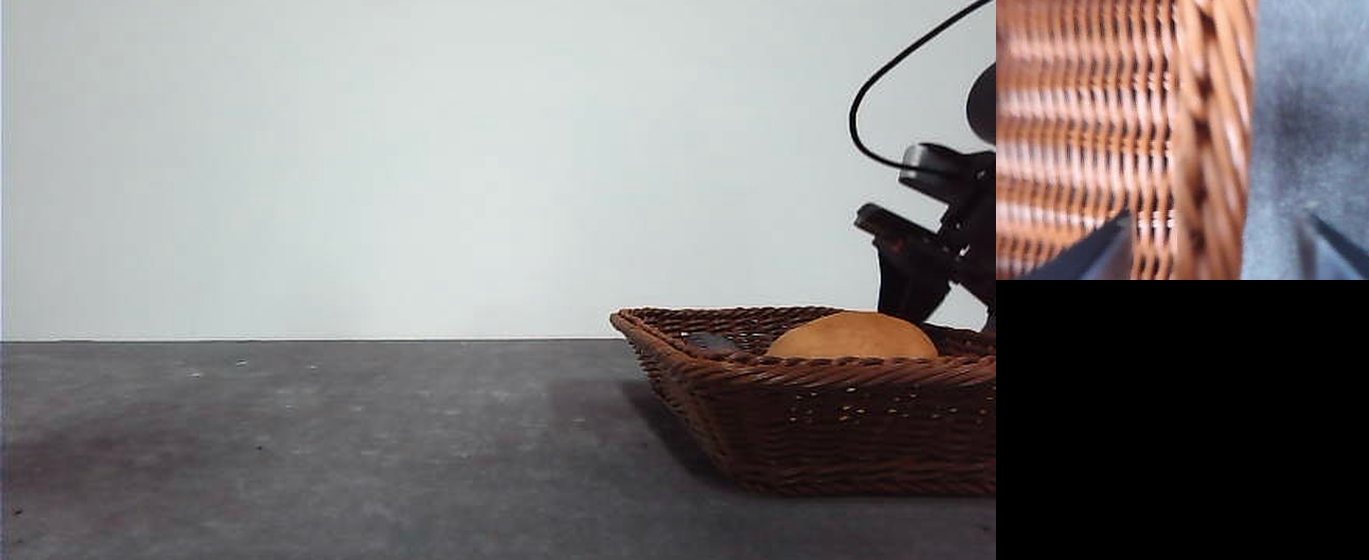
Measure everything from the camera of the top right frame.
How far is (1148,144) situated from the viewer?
151mm

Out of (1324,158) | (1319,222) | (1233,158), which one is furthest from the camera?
(1324,158)

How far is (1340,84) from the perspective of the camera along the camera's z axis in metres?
0.14

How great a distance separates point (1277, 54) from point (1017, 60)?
0.09 meters

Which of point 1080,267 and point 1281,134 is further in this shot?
point 1281,134

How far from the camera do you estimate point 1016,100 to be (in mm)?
169

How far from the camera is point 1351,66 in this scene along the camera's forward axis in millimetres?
140

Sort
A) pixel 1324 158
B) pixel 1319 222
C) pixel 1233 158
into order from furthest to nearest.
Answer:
pixel 1324 158, pixel 1319 222, pixel 1233 158

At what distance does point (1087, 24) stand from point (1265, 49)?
0.06 m

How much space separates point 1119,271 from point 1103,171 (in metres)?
0.05

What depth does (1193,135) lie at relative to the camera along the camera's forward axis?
98mm

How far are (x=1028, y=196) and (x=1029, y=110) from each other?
29mm

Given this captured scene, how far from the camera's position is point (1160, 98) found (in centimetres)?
15.0

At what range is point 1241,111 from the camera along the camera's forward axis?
0.314 ft

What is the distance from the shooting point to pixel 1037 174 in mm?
165

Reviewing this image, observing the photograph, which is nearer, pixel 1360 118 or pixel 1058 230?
pixel 1360 118

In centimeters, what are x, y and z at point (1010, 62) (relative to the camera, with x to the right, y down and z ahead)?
(-5.9, -2.7, 17.1)

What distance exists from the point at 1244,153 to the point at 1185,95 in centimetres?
1.7

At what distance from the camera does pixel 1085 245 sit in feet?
0.35

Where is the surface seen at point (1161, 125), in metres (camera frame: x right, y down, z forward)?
(-0.006, -0.004, 0.150)

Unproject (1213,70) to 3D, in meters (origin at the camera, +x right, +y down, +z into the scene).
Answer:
(0.006, -0.014, 0.097)

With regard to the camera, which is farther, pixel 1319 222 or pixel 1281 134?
pixel 1281 134

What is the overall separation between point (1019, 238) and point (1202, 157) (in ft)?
0.31
